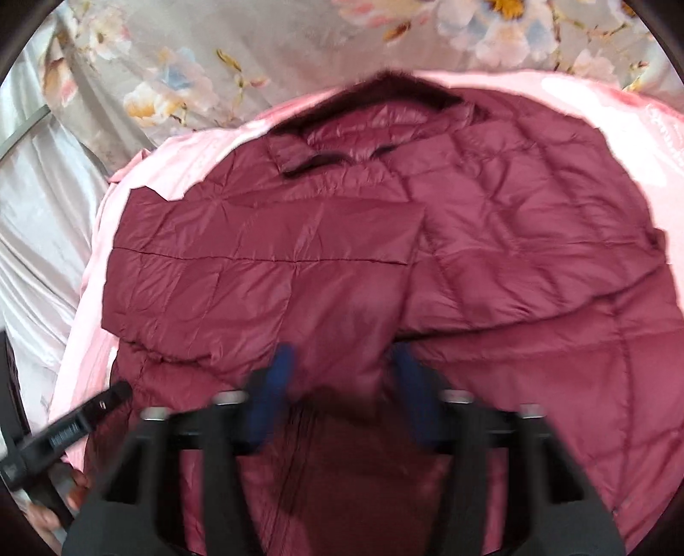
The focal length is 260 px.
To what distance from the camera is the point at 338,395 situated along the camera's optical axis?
0.371 feet

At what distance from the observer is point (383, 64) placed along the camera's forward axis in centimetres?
32.8

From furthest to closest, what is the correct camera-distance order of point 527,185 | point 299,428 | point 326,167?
point 326,167, point 527,185, point 299,428

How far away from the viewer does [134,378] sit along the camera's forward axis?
0.569ft

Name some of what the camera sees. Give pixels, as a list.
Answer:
- jacket (299, 265)
- pink blanket (598, 111)

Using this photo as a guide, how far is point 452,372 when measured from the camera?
108mm

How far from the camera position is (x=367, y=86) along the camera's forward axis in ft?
0.791

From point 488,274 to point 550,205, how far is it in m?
0.078

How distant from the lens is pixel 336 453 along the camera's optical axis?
10.2cm

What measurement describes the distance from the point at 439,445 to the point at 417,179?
6.63 inches

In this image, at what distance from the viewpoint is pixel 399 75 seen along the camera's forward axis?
0.714 ft

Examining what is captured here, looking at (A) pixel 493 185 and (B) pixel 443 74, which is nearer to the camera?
(A) pixel 493 185

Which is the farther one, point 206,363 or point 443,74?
point 443,74

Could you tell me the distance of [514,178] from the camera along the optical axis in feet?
0.483

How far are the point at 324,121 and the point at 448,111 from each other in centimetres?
15.7

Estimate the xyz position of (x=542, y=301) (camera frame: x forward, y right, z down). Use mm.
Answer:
(108, 104, 12)

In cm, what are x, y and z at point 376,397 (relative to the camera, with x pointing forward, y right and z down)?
(11.1, 1.6, 5.5)

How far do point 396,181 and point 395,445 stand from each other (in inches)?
6.70
